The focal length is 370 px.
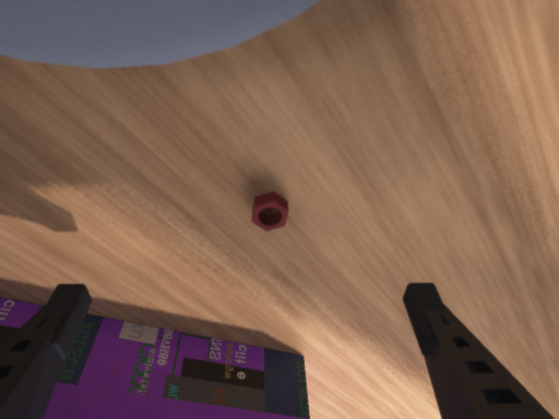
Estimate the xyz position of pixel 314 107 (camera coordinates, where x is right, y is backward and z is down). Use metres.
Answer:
(0.009, -0.090, -0.025)

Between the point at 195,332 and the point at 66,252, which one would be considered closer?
the point at 66,252

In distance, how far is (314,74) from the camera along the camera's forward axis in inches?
3.37

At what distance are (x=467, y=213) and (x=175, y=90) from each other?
91 mm

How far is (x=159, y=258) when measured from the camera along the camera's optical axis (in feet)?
0.393

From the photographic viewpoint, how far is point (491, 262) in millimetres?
127

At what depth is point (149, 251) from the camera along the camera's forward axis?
118mm

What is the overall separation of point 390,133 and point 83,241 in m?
0.095

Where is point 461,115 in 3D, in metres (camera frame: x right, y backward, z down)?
(0.046, -0.093, -0.024)

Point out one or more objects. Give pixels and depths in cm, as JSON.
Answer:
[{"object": "nut", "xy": [273, 218], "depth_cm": 10.9}]

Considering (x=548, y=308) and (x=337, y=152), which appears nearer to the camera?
(x=337, y=152)

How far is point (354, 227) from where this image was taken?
115mm

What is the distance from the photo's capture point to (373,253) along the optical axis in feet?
0.401

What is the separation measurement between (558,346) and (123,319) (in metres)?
0.182

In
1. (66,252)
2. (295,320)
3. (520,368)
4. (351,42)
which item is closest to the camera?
(351,42)

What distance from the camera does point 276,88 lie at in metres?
0.087

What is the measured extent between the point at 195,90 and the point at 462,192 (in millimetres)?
79

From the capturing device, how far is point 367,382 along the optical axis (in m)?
0.175
